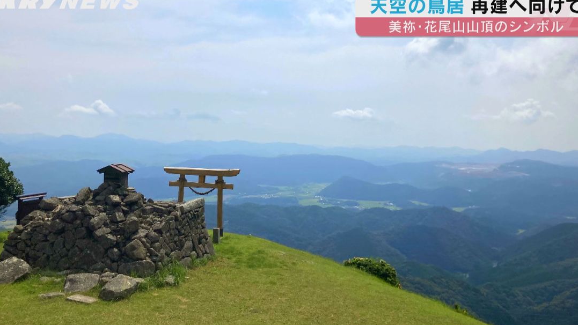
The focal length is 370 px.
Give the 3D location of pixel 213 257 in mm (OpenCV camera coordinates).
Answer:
(-4680, 5915, 23374)

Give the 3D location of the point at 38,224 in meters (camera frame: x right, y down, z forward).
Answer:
(-13.17, 3.29, 19.85)

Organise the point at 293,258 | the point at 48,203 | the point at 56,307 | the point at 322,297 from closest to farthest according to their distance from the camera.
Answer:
the point at 56,307 → the point at 322,297 → the point at 48,203 → the point at 293,258

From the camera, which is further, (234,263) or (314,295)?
(234,263)

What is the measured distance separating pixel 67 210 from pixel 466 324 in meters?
20.9

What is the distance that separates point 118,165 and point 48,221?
14.7ft

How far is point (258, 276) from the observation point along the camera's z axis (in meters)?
21.2

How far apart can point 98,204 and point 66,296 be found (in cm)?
552

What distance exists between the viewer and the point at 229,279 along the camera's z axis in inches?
800

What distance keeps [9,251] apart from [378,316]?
1906 centimetres

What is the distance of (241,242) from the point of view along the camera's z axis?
2851cm

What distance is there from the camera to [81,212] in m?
19.5

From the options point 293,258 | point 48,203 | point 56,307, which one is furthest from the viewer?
point 293,258

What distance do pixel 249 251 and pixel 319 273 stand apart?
17.7 ft

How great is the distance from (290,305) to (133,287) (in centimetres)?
721

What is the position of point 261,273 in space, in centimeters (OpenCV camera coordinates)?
(-162, 648, 2184)

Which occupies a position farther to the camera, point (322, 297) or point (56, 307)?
point (322, 297)

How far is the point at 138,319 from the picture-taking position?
47.7ft

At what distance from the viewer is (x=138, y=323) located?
46.8 feet

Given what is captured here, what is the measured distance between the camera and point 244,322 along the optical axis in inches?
590

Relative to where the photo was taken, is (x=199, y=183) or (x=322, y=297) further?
(x=199, y=183)

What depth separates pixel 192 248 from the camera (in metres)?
22.4

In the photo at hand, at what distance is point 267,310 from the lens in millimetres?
16530
